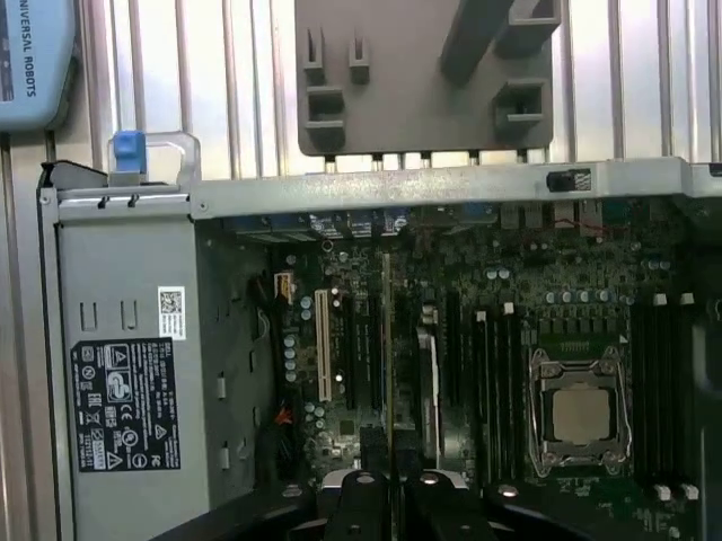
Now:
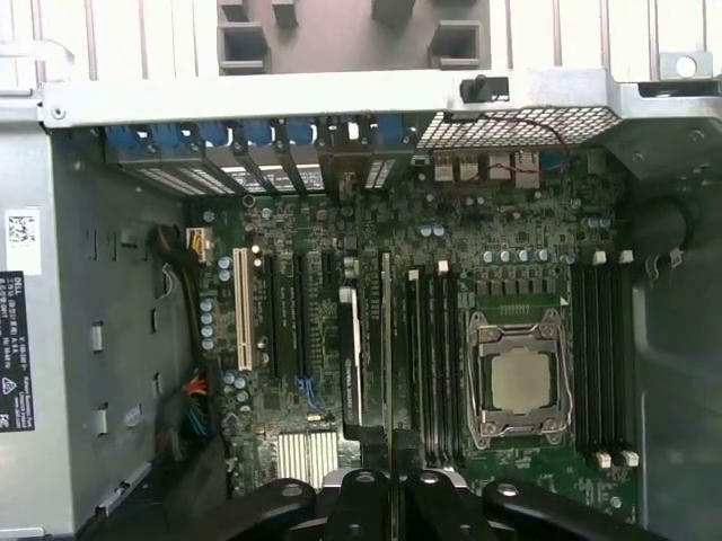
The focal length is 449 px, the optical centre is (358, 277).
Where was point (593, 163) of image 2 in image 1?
[655, 208]
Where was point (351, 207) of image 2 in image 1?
[421, 252]
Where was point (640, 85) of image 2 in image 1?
[710, 165]
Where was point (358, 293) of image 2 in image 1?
[436, 339]
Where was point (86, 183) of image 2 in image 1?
[213, 254]
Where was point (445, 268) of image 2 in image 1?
[510, 310]
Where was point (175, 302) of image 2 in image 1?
[264, 340]
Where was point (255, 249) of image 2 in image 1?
[334, 291]
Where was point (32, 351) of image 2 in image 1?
[178, 403]
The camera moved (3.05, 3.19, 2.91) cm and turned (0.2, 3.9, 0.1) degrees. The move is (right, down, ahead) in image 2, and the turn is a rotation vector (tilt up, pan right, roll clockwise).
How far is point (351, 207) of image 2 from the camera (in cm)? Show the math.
In image 1: (421, 252)
Lens distortion: small
With the camera's turn undone = (421, 252) rotated by (-0.2, -3.9, -0.1) degrees = (390, 254)
Parallax in y = 254 - 207 = 47 px
Pixels from centre = 254 - 277 = -23 px
Depth = (focal length * move down - pixels from centre * move ahead) / parallax = (449 * 3.19 - (-23) * 2.91) / 47 = (1432.31 - (-66.93)) / 47 = 1499.24 / 47 = 31.9 cm
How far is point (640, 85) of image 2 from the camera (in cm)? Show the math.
In image 1: (710, 165)
Lens distortion: small
With the camera's turn undone = (710, 165) rotated by (-0.2, -3.9, -0.1) degrees = (663, 171)
Parallax in y = 171 - 85 = 86 px
Pixels from centre = 171 - 277 = -106 px
Depth = (focal length * move down - pixels from centre * move ahead) / parallax = (449 * 3.19 - (-106) * 2.91) / 86 = (1432.31 - (-308.46)) / 86 = 1740.77 / 86 = 20.2 cm
